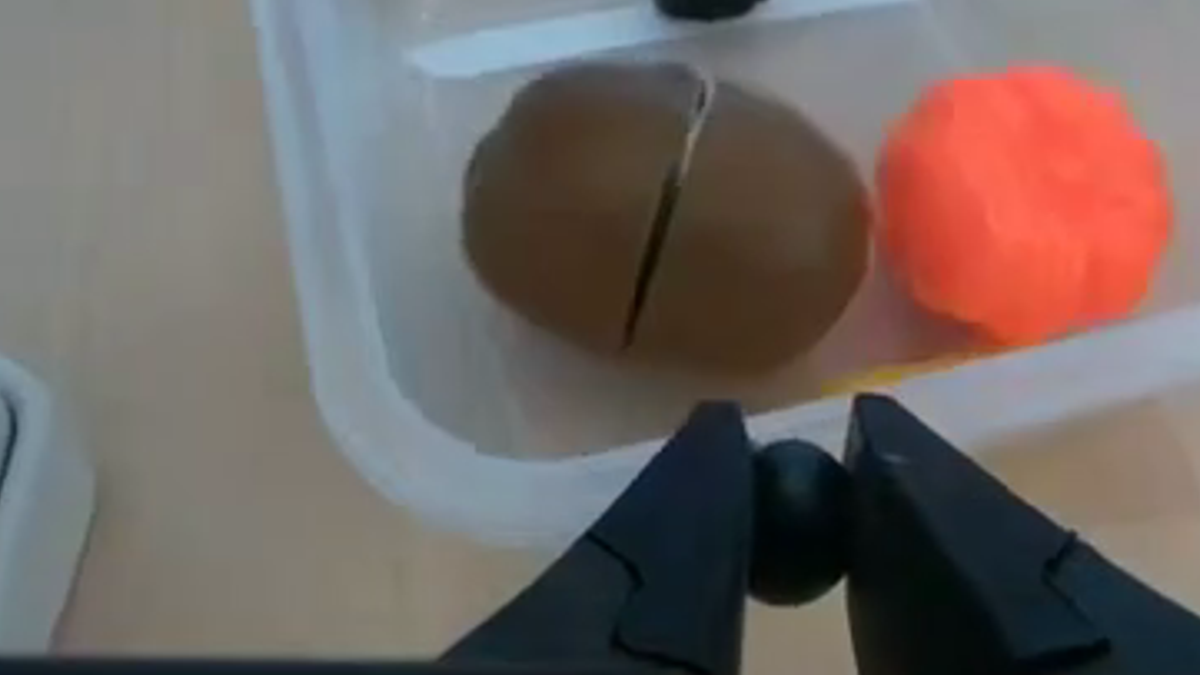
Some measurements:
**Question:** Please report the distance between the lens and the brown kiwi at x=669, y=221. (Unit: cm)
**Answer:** 16.1 cm.

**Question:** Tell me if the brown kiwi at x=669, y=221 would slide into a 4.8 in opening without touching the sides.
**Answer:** Yep.

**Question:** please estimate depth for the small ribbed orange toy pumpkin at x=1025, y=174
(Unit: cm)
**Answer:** 18.0 cm.

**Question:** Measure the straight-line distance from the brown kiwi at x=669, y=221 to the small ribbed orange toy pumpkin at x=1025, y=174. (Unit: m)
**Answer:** 0.063 m.

